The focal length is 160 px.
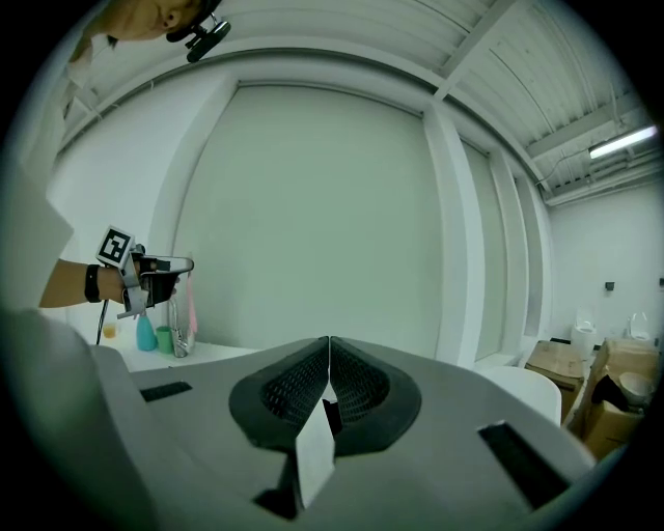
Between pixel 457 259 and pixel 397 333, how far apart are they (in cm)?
54.6

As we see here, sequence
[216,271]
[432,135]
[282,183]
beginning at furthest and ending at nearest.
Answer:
[432,135] > [282,183] > [216,271]

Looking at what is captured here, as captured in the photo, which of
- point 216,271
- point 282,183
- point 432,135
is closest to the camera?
point 216,271

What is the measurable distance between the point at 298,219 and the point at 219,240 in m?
0.394

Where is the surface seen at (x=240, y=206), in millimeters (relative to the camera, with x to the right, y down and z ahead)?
(-450, -273, 680)

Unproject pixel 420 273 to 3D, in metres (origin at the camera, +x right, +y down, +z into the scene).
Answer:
(0.505, 0.061, 0.823)

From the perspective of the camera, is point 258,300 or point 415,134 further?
point 415,134

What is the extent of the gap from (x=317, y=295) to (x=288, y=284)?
14.2 cm

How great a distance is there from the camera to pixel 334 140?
0.799m

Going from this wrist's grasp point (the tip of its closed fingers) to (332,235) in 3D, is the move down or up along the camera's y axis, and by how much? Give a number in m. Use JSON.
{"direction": "up", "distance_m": 0.183}

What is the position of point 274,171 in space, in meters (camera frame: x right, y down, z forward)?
(-0.301, -0.476, 0.726)

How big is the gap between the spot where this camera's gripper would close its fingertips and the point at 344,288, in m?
0.643

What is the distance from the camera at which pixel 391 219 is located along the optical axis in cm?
81.7

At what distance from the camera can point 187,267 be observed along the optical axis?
253 millimetres

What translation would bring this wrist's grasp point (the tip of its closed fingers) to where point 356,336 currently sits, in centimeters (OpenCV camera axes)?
(12.7, 31.4, 62.2)

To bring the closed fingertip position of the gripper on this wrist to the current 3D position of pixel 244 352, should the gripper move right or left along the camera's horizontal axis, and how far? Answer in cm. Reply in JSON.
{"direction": "left", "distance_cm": 34.6}

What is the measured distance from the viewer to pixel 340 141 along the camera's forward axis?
0.806m

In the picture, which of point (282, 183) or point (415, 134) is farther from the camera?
point (415, 134)

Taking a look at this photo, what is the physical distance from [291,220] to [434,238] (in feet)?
2.735

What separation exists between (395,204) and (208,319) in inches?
44.76

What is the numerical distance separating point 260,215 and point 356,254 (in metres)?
0.503

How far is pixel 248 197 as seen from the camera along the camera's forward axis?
0.692 m

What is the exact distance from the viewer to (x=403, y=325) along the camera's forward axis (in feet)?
2.563

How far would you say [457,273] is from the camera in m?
0.767

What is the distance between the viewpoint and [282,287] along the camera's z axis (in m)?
0.687

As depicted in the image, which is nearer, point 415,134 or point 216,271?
point 216,271

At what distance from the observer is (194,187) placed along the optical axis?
63.6cm
